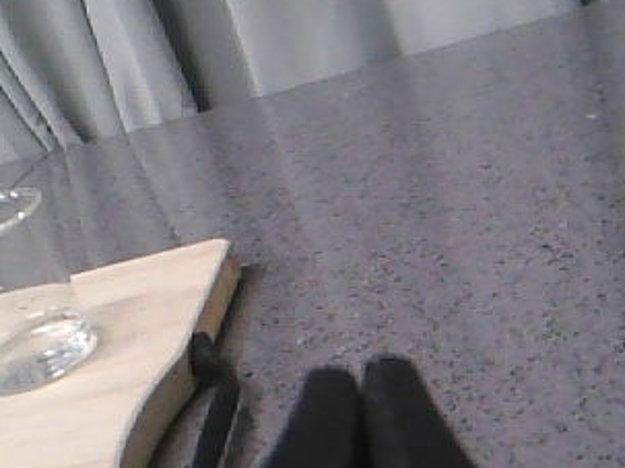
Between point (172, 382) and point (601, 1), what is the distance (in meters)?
0.49

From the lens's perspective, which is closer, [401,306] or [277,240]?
[401,306]

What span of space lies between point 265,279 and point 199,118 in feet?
1.09

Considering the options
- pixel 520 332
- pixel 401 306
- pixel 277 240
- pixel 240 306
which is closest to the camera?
pixel 520 332

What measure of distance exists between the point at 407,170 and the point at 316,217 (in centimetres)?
5.7

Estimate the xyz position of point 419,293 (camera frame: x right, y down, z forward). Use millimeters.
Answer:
(41, 23, 383)

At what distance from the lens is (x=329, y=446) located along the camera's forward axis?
9.5 cm

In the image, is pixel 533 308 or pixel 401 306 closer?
pixel 533 308

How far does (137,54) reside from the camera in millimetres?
750

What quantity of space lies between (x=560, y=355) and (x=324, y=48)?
46.7 centimetres

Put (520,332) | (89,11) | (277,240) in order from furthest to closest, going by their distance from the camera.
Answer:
(89,11) → (277,240) → (520,332)

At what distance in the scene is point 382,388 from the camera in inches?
4.24

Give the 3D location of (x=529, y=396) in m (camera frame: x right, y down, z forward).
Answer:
(0.064, 0.048, 0.300)

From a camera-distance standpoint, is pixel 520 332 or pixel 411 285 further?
pixel 411 285

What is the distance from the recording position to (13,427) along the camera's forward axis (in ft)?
1.15

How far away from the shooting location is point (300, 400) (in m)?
0.10

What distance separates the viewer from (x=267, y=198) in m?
0.54

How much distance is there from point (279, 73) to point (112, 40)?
12.7 centimetres

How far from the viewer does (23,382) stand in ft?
1.23

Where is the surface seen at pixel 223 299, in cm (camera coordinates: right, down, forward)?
(-3.6, 2.7, 41.8)

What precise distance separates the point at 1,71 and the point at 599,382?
59.1 cm

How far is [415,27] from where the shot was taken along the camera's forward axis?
2.402 ft

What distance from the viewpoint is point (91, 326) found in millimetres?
408
